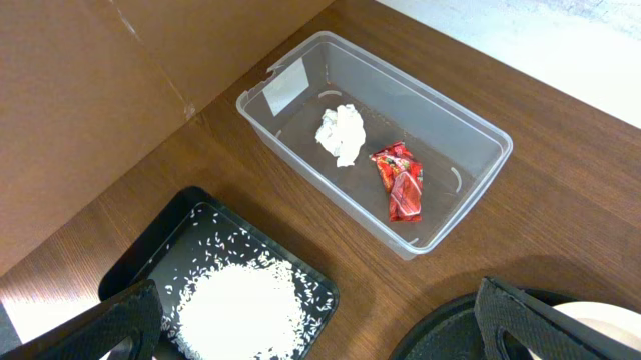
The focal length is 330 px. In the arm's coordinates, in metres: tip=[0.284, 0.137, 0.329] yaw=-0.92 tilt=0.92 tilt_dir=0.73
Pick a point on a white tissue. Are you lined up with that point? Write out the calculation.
White tissue: at (341, 133)
Going straight down, the gripper lands at: (349, 331)
Gap right in the image ~ -0.003 m
Gap up in the image ~ 0.267 m
Image right, in the arm's axes = (cos(yaw), sin(yaw)) = (cos(-0.92), sin(-0.92)) = (0.606, -0.796)
Image up, in the arm's axes = (-sin(yaw), cos(yaw)) = (0.796, 0.606)
Move = gap right * image right + gap up * image up = -0.003 * (0.606, -0.796) + 0.267 * (0.796, 0.606) = (0.211, 0.164) m
Target = tip + move = (0.284, 0.137) + (0.211, 0.164) = (0.495, 0.301) m
Distance to move = sqrt(0.211**2 + 0.164**2) = 0.267 m
Lined up (within 0.02 m)? 0.267 >= 0.02, so no
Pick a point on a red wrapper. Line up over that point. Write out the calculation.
Red wrapper: at (399, 180)
Going straight down, the gripper lands at: (349, 331)
Gap right in the image ~ 0.073 m
Gap up in the image ~ 0.183 m
Image right, in the arm's axes = (cos(yaw), sin(yaw)) = (cos(-0.92), sin(-0.92)) = (0.606, -0.796)
Image up, in the arm's axes = (-sin(yaw), cos(yaw)) = (0.796, 0.606)
Move = gap right * image right + gap up * image up = 0.073 * (0.606, -0.796) + 0.183 * (0.796, 0.606) = (0.190, 0.053) m
Target = tip + move = (0.284, 0.137) + (0.190, 0.053) = (0.474, 0.190) m
Distance to move = sqrt(0.190**2 + 0.053**2) = 0.197 m
Lined up already (within 0.02 m)? 0.197 >= 0.02, so no
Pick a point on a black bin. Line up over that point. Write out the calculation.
Black bin: at (130, 270)
Going straight down, the gripper lands at: (349, 331)
Gap right in the image ~ -0.288 m
Gap up in the image ~ 0.072 m
Image right, in the arm's axes = (cos(yaw), sin(yaw)) = (cos(-0.92), sin(-0.92)) = (0.606, -0.796)
Image up, in the arm's axes = (-sin(yaw), cos(yaw)) = (0.796, 0.606)
Move = gap right * image right + gap up * image up = -0.288 * (0.606, -0.796) + 0.072 * (0.796, 0.606) = (-0.117, 0.273) m
Target = tip + move = (0.284, 0.137) + (-0.117, 0.273) = (0.167, 0.410) m
Distance to move = sqrt((-0.117)**2 + 0.273**2) = 0.297 m
Lined up already (within 0.02 m)? 0.297 >= 0.02, so no
